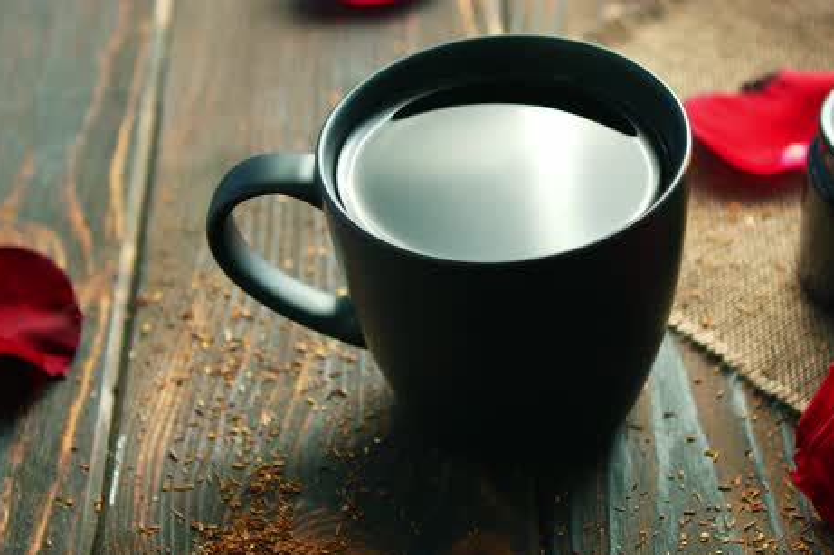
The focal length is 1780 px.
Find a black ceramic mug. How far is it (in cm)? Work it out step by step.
Position in the image: (487, 308)
Endpoints: (208, 214), (672, 293)
Span in the image = √((672 − 208)² + (293 − 214)²) = 471 px
Physical span ≈ 11.1 cm
Depth = focal length × physical span / span in the image = 1780 × 11.1 / 471 = 41.9 cm
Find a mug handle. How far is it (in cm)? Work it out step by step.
Position in the image: (257, 268)
Endpoints: (239, 163), (346, 342)
Span in the image = √((346 − 239)² + (342 − 163)²) = 209 px
Physical span ≈ 5.2 cm
Depth = focal length × physical span / span in the image = 1780 × 5.2 / 209 = 44.3 cm
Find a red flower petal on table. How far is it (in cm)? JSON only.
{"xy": [764, 120], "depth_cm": 54.7}
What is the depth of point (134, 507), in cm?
45.6
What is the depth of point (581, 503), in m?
0.45
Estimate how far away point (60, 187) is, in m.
0.54
